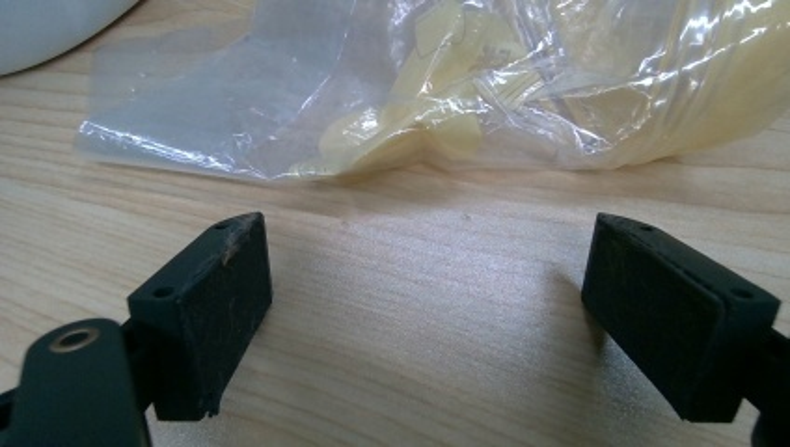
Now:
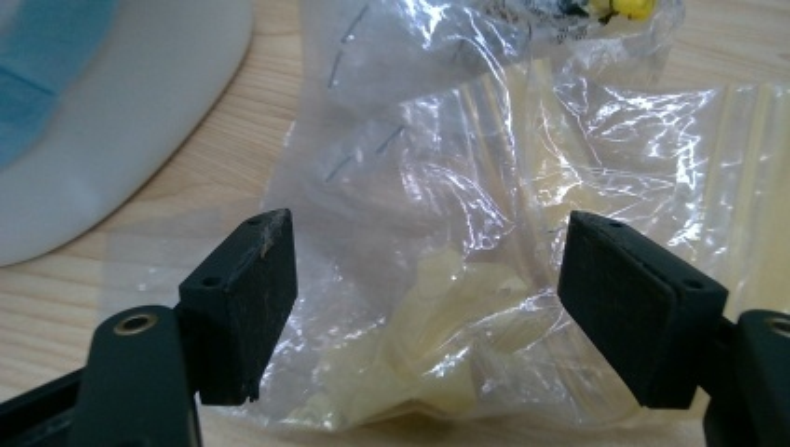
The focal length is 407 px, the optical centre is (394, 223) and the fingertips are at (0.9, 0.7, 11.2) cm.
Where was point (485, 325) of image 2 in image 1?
[487, 80]
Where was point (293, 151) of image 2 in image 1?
out of view
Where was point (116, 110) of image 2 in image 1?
out of view
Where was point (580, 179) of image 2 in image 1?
out of view
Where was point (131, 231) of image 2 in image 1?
[118, 50]
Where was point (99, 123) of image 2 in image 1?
out of view
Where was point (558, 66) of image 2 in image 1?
out of view
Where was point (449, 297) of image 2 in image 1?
[449, 49]
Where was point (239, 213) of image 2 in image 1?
[230, 31]
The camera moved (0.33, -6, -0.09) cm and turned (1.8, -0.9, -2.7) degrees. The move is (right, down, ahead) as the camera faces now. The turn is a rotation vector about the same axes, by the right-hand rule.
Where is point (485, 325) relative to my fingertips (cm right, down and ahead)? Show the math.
Same point in image 1: (487, 80)
Lens distortion: small
With the camera's turn undone = (487, 80) rotated by (-1.8, 0.9, 2.7) degrees = (499, 98)
Parallax in y = 98 - 325 = -227 px
Pixels from centre = 98 - 223 = -125 px
Depth = (focal length · move down - pixels from centre · move ahead) / parallax = (407 · (-6) - (-125) · (-0.09)) / (-227) = (-2442 - 11.25) / (-227) = -2453.25 / (-227) = 10.8 cm
Right of the camera = (x - centre x) · depth / focal length = (485 - 394) · 10.8 / 407 = 2.4 cm
Down from the camera = (y - centre y) · depth / focal length = (325 - 223) · 10.8 / 407 = 2.7 cm
From the fingertips = (right, down, depth) - fingertips = (2.4, 2.7, 10.8) - (0.9, 0.7, 11.2) = (1.5, 2.0, -0.4) cm
Would the fingertips close on that exact spot? no
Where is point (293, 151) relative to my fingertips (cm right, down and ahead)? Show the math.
Same point in image 1: out of view, so can't triangulate
Estimated depth ≈ 16.6 cm
Right of the camera = (x - centre x) · depth / focal length = (293 - 394) · 16.6 / 407 = -4.1 cm
Down from the camera = (y - centre y) · depth / focal length = (151 - 223) · 16.6 / 407 = -2.9 cm
From the fingertips = (right, down, depth) - fingertips = (-4.1, -2.9, 16.6) - (0.9, 0.7, 11.2) = (-5.0, -3.6, 5.4) cm
Would the fingertips close on that exact spot? no
